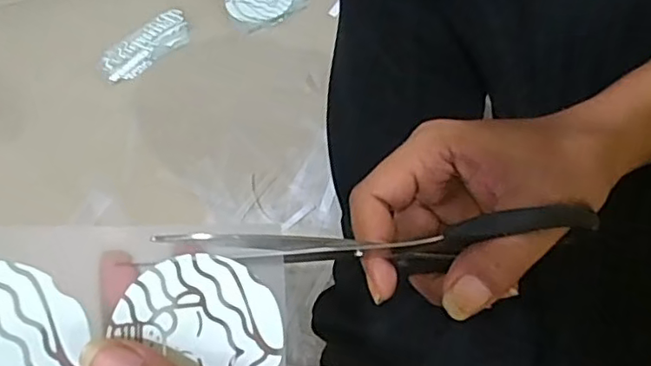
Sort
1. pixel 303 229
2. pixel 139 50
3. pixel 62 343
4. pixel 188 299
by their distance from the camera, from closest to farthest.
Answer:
pixel 62 343 → pixel 188 299 → pixel 303 229 → pixel 139 50

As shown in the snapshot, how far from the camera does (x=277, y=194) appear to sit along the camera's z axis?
609 mm

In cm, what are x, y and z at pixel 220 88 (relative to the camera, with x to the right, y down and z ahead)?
(-11.6, -10.5, 65.0)

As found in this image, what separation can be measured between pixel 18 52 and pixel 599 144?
0.630 meters

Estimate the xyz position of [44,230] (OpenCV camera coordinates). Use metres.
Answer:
(-0.283, 0.048, 0.590)

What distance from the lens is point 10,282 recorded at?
0.660 ft

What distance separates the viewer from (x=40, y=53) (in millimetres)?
670

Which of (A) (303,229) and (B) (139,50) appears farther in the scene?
(B) (139,50)

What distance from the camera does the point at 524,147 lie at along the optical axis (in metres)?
0.283

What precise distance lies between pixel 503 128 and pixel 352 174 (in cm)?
18.6

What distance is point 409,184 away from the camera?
0.293m

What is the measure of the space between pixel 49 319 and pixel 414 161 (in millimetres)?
174

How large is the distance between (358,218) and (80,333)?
136 mm

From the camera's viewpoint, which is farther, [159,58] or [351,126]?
[159,58]

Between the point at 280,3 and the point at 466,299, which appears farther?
the point at 280,3

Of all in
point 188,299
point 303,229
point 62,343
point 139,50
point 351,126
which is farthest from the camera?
point 139,50

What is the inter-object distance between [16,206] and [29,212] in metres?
0.017

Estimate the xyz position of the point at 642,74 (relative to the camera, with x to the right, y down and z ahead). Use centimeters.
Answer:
(16.9, -5.9, 32.7)

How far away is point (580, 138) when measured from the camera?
287mm

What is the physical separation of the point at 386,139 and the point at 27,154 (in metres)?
0.405

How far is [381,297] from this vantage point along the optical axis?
11.17 inches

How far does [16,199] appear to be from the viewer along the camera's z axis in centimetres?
60.6

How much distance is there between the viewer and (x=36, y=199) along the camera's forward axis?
60.6 centimetres
